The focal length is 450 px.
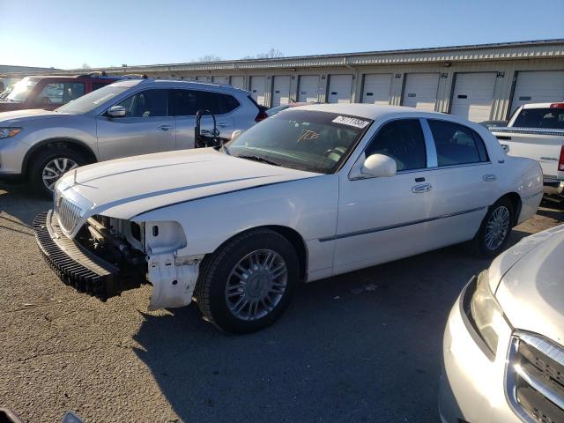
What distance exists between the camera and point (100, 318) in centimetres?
346

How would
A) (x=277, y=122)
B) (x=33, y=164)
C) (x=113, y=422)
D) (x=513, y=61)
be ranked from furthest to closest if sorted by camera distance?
1. (x=513, y=61)
2. (x=33, y=164)
3. (x=277, y=122)
4. (x=113, y=422)

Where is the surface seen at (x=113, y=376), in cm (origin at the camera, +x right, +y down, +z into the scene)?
(-104, 101, 279)

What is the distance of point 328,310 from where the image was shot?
3.86 metres

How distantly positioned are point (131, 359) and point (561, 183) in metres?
6.58

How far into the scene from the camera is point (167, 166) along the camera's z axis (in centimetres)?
374

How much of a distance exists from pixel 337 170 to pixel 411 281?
5.55 ft

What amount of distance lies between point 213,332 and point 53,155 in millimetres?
4492

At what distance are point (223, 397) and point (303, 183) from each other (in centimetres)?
158

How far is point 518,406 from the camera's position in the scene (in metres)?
1.76

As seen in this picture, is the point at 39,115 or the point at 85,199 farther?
the point at 39,115

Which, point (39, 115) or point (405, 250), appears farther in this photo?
point (39, 115)

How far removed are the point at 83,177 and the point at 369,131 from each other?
237cm

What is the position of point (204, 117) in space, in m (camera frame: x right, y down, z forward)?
(-1.32, -1.60, 7.76)

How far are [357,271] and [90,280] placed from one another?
111 inches

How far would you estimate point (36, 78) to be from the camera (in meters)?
9.16

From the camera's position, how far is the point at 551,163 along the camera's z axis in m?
7.07

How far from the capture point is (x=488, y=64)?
18.1 metres

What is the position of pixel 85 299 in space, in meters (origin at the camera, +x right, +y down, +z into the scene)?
(-1.61, 0.72, 3.73)

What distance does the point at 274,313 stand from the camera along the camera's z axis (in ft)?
11.4

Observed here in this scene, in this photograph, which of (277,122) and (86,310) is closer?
(86,310)

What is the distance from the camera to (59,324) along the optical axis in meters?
3.32

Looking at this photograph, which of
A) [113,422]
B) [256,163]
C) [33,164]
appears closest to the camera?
[113,422]
